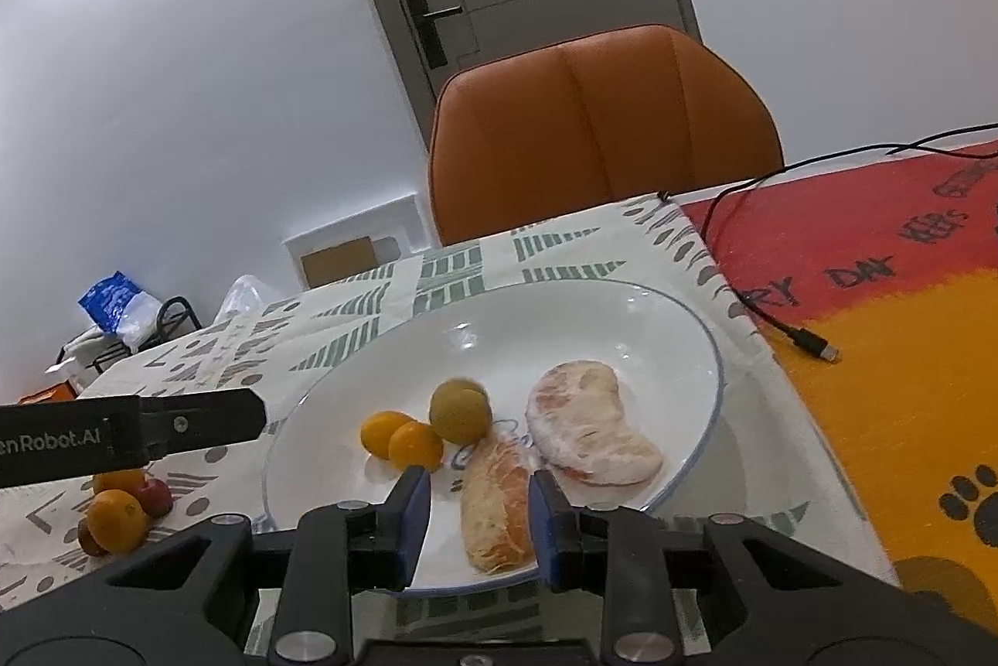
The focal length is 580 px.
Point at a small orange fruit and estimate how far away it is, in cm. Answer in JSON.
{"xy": [414, 444], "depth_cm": 26.2}
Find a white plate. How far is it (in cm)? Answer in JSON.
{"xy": [500, 339], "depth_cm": 32.6}
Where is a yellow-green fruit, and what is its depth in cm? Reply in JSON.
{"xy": [458, 409], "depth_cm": 26.4}
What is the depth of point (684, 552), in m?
0.084
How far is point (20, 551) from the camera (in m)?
0.316
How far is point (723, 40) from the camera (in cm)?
134.4
